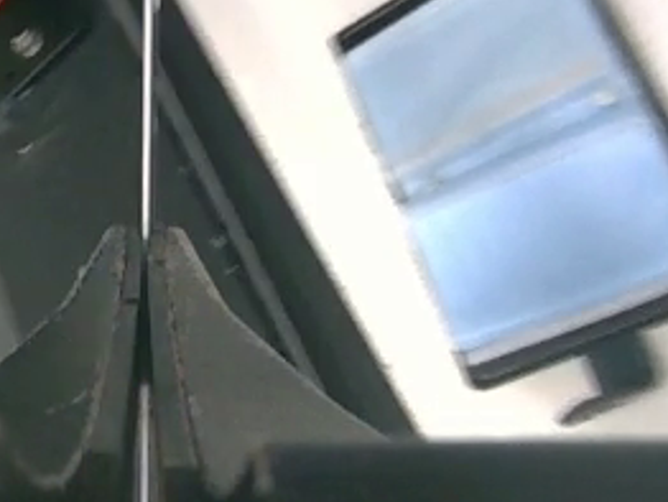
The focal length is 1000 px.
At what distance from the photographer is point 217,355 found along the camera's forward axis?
0.096 meters

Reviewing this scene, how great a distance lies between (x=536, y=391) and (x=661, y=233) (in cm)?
7.1

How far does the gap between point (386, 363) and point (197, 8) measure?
191 mm

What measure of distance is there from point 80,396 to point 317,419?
20 mm

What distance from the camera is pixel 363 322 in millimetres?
413

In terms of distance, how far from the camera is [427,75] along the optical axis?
15.74 inches

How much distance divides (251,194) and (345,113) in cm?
5.7

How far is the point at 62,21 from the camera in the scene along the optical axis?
498mm

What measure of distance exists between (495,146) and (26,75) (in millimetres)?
259

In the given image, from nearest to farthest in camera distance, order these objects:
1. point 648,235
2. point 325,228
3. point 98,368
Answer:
point 98,368, point 648,235, point 325,228

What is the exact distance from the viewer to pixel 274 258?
438mm

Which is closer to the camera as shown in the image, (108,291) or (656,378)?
(108,291)

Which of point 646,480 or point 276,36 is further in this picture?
point 276,36

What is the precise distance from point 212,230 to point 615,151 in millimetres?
176

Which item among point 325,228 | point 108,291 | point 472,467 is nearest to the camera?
point 472,467

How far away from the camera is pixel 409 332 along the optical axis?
0.403 meters

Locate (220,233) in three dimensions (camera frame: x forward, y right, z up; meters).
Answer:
(0.449, -0.051, 0.008)

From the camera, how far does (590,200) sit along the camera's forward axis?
0.367m

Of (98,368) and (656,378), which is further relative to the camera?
(656,378)

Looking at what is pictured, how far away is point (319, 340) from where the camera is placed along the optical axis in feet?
1.394

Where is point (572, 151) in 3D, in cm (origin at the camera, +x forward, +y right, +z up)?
(37.1, 8.3, 3.6)

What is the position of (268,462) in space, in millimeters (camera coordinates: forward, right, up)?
(36, -2, -7)

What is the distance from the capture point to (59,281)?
1.599ft
